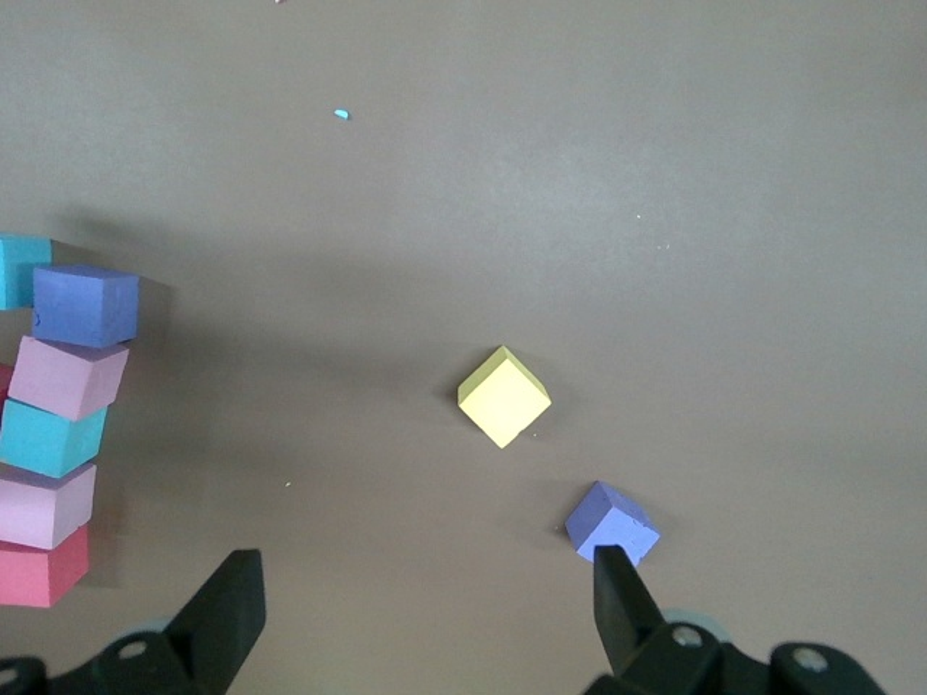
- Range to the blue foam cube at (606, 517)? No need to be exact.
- 528 mm
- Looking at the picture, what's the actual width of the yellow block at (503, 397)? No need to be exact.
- 69 mm
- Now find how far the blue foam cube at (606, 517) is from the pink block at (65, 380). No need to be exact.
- 506 mm
